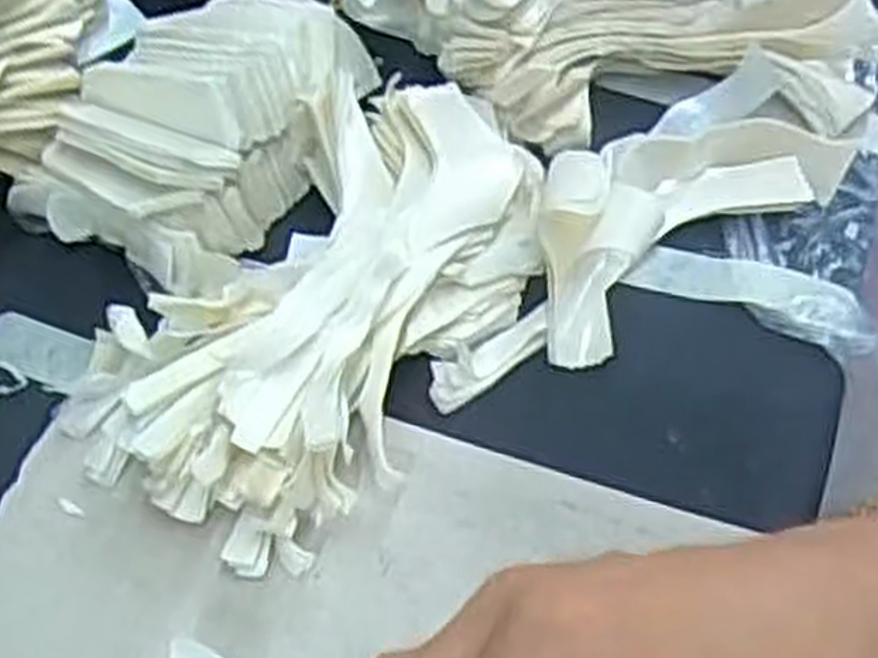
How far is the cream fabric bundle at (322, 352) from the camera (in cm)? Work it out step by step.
Opposite edges: (500, 131), (153, 508)
Real span ≈ 19.4 cm
Span in pixels = sqrt((500 - 153)^2 + (508 - 131)^2) = 512 px
Focal length ≈ 1120 px
Depth = focal length * real span / span in pixels = 1120 * 19.4 / 512 = 42.4 cm
